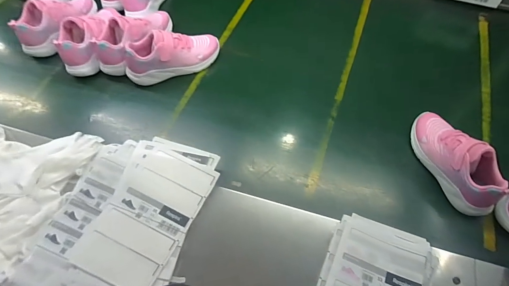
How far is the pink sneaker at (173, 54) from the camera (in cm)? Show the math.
Edge pixels: (125, 66), (218, 40)
Physical size across the view ≈ 23.6 cm
Size in pixels = √((218 − 125)² + (66 − 40)²) = 97 px
Focal length ≈ 290 px
Depth = focal length × physical size / size in pixels = 290 × 23.6 / 97 = 70.6 cm
